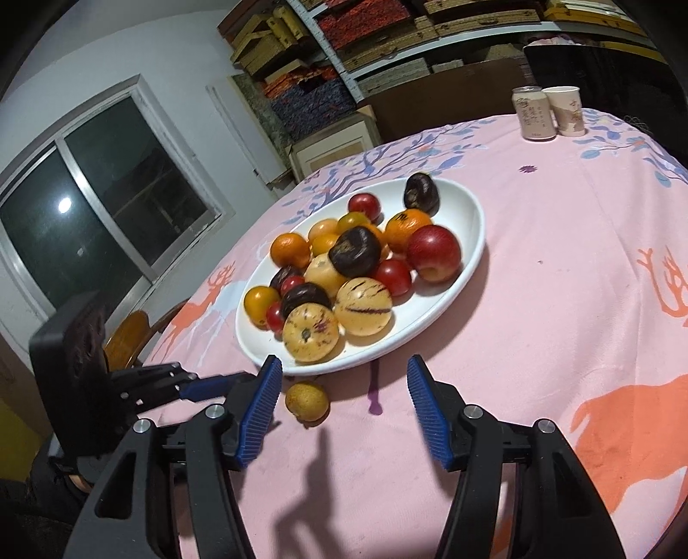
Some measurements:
Out of point (354,67) and point (252,413), closest to the camera is point (252,413).
The z-distance from the camera to point (228,449) is 6.1cm.
From where the picture was taken, point (542,394) is about 10.1cm away.
